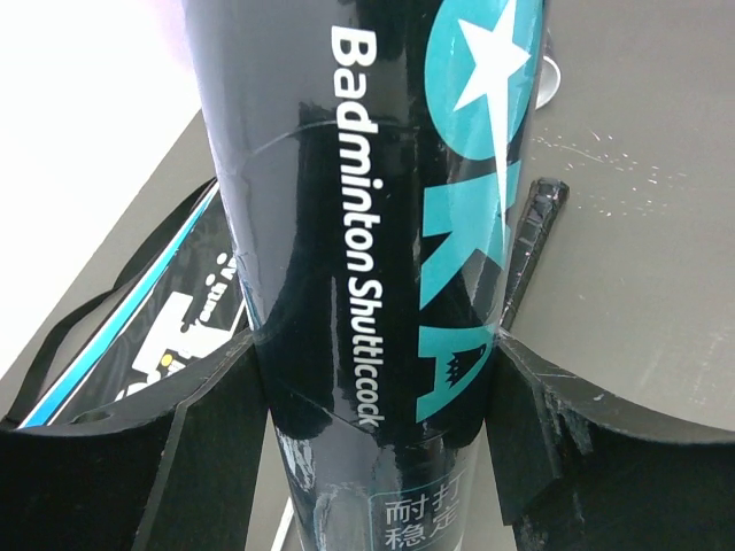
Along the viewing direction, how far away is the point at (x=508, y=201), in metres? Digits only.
0.088

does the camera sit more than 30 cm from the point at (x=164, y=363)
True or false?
true

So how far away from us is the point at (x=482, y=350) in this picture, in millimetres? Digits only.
108

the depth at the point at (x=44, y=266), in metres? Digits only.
0.579

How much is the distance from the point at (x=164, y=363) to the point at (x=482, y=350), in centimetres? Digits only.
38.9

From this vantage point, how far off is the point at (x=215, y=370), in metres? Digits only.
0.103

